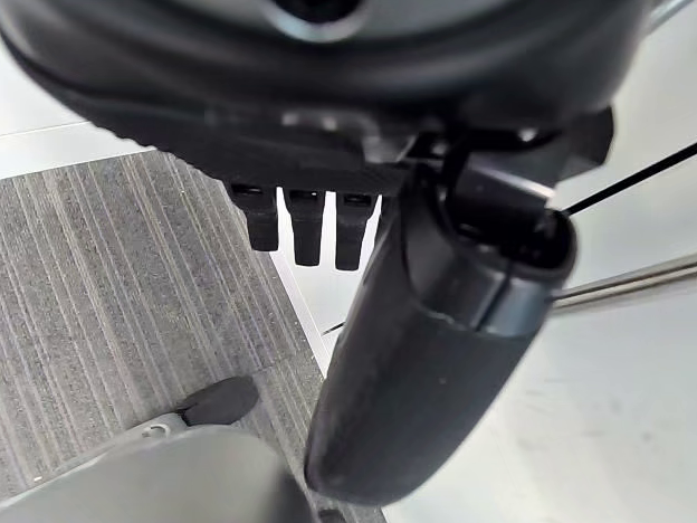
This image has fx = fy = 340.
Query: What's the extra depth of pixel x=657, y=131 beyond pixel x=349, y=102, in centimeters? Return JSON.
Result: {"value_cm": 4.6}
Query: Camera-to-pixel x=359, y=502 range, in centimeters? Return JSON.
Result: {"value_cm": 8.5}
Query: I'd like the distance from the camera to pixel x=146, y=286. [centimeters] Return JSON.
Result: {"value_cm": 57.5}
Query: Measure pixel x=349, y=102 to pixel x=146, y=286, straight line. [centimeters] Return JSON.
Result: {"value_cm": 62.6}
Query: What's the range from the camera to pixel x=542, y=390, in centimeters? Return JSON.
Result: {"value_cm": 17.6}
